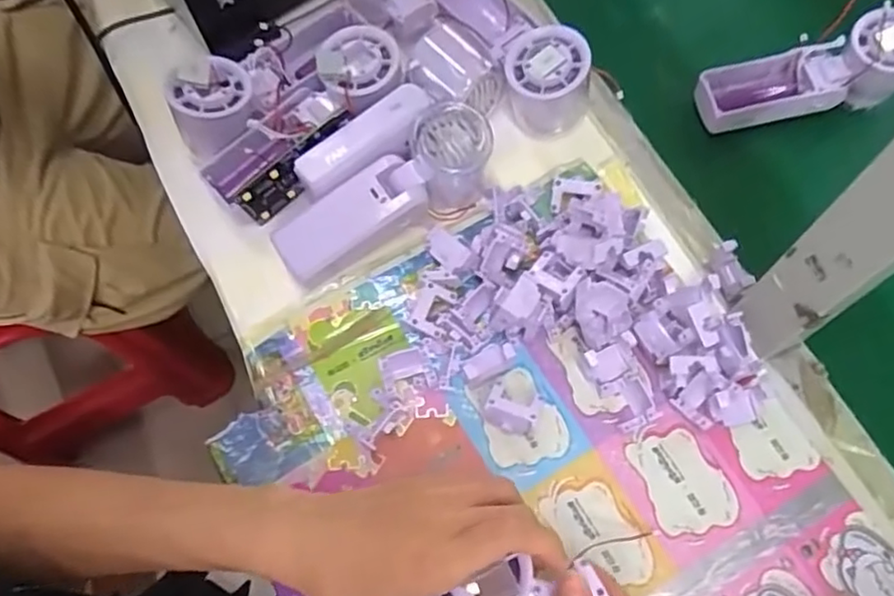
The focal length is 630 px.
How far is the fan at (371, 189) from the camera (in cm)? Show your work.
Edge pixels: (295, 279), (489, 124)
Physical span ≈ 17.5 cm
Apparent span = √((489 − 295)² + (279 − 124)²) = 248 px
Depth = focal length × physical span ÷ apparent span = 630 × 17.5 ÷ 248 = 44.5 cm
